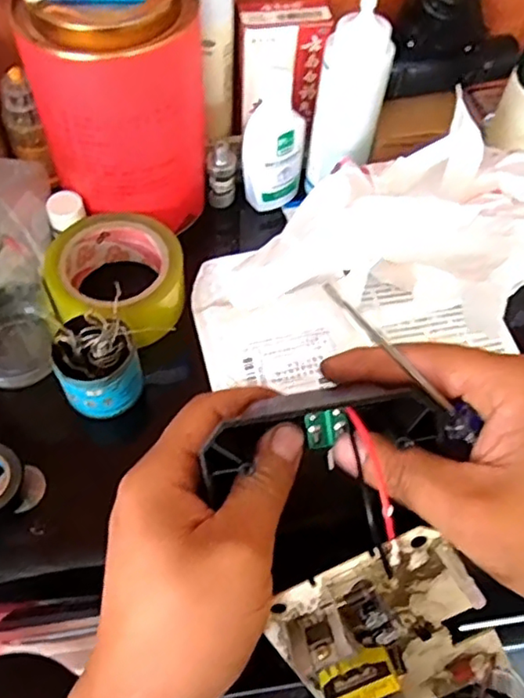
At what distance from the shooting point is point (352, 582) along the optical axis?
0.750 feet

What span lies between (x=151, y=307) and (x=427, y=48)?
0.300 meters

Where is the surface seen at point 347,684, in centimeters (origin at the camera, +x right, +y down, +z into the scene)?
(3.4, 13.1, 22.6)

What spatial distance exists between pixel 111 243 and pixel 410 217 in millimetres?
248

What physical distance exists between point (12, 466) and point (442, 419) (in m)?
0.295

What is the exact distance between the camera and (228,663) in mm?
203

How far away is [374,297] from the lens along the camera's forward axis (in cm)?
50.8

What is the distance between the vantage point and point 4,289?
390 millimetres

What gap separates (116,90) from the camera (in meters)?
0.419

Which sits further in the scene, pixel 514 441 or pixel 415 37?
pixel 415 37

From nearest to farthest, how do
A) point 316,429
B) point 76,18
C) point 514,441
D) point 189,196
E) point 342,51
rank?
point 514,441 → point 316,429 → point 76,18 → point 342,51 → point 189,196

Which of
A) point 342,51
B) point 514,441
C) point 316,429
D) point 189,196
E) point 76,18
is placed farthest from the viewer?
point 189,196

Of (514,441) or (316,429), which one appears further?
(316,429)

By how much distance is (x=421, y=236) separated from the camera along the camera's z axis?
381mm

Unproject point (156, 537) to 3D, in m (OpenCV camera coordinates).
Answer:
(-0.039, 0.069, 0.213)

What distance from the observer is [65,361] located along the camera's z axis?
16.60 inches

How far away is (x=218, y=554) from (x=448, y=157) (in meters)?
0.326

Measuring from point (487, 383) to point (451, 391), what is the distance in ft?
0.052

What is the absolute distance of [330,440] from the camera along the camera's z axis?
25.6 centimetres

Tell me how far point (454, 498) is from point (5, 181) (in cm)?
42.4

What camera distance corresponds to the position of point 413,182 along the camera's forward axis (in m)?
0.432

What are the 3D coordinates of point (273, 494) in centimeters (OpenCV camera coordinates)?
(0.5, 5.8, 23.6)

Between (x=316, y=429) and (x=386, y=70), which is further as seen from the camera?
(x=386, y=70)
